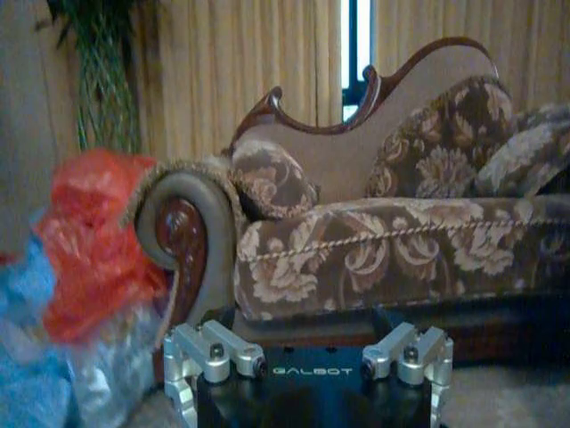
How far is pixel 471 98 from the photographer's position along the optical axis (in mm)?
1530

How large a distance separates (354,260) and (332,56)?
1.72m

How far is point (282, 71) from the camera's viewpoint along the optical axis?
7.402 feet

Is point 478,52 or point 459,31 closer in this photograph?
point 478,52

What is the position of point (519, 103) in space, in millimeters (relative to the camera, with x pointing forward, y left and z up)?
(2449, -1959, 723)

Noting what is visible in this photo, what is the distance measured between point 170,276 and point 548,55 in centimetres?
316.7

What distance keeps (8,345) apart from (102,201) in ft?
1.48

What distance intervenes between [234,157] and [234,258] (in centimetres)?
28.5

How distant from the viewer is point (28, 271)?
3.541 feet

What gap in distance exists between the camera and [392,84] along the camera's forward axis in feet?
5.94

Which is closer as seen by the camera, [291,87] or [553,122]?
[553,122]

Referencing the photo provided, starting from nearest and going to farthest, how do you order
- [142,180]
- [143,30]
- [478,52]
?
[142,180], [478,52], [143,30]

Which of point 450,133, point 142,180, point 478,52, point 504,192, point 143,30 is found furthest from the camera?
point 143,30

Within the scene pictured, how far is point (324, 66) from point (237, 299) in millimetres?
1782

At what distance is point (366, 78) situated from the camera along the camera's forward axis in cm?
184.3

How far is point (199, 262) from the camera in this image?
0.92 metres

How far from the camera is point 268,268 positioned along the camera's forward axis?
0.86 m

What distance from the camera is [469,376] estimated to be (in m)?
1.03

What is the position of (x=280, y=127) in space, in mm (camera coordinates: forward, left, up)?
(1774, 54, 414)

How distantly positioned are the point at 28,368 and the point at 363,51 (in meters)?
2.34

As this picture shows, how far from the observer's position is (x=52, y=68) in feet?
6.34

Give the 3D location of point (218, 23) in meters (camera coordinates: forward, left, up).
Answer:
(2.202, 0.536, 1.106)

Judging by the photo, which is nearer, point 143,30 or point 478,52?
point 478,52
